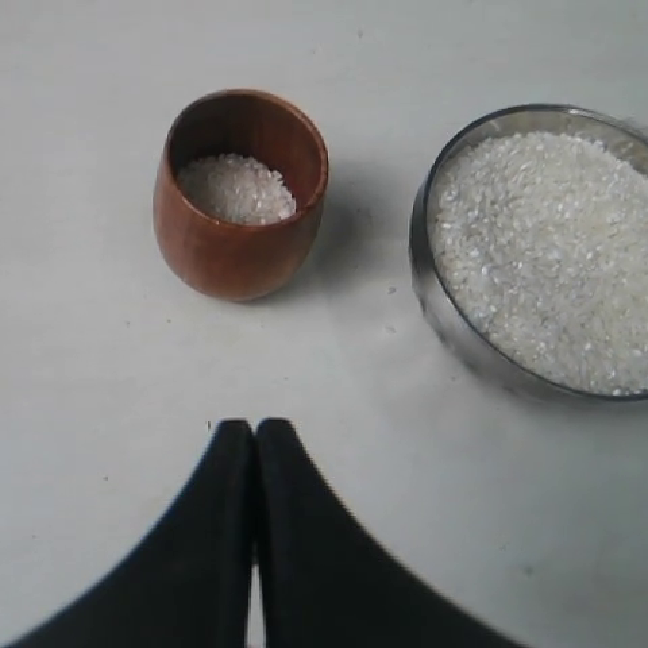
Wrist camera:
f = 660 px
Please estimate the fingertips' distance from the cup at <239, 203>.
203 millimeters
